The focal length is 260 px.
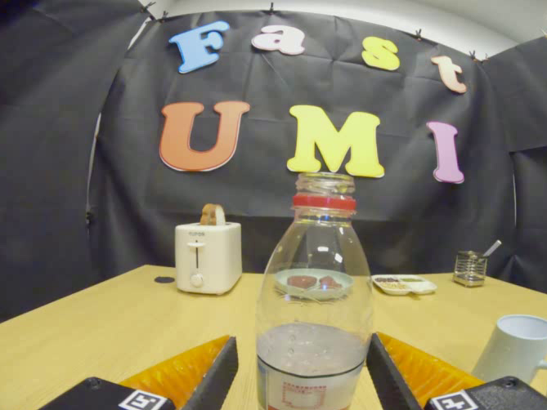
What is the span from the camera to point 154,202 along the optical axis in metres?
0.847

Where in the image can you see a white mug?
(523,347)

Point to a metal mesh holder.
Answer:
(470,268)

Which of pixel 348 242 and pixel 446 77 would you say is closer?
pixel 348 242

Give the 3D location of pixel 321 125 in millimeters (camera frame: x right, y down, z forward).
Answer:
(165, -332, 898)

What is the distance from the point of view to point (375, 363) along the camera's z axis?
108 millimetres

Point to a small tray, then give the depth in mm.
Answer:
(404, 284), 591 mm

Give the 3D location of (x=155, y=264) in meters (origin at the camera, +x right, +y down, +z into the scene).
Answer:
(-0.417, 0.224, 0.834)

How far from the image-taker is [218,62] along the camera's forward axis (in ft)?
3.012

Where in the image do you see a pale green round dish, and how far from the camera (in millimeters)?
(314, 282), 110 millimeters

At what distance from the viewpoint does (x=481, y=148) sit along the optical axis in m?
0.870

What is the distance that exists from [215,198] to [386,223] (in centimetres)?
58.6

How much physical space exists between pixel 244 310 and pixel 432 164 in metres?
0.886

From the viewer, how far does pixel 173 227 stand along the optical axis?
839mm

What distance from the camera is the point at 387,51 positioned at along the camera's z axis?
946 millimetres

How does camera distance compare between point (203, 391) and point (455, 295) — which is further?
point (455, 295)

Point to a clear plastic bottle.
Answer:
(311, 375)

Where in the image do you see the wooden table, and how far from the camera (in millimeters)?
(98, 335), 274 millimeters

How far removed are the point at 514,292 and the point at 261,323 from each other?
0.756 m

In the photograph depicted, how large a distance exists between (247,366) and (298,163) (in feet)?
2.418

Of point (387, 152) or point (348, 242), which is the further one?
point (387, 152)

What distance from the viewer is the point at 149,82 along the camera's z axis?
88.3cm

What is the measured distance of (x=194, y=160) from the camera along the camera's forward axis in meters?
0.867
